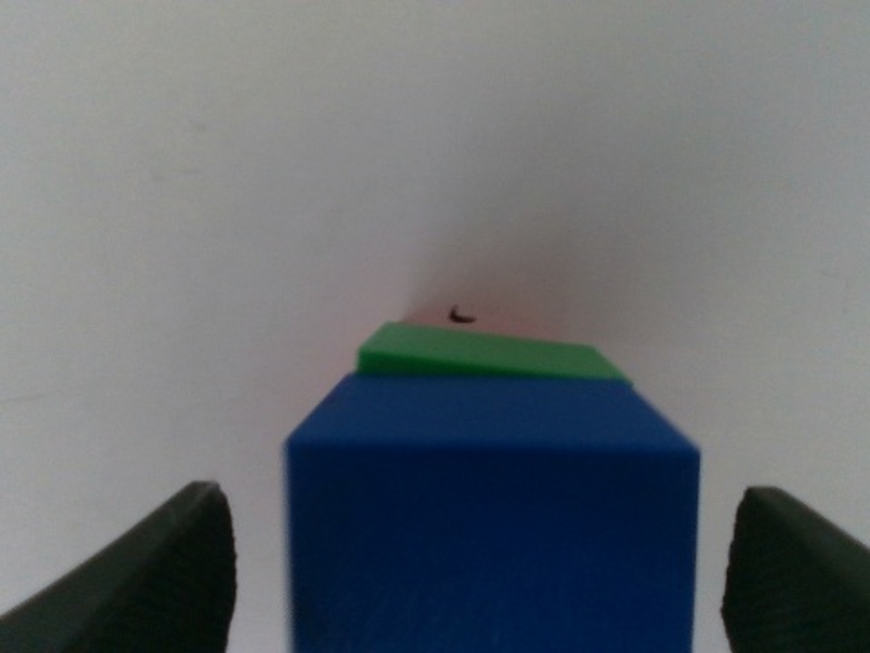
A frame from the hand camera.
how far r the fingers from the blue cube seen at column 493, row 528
0.4 cm
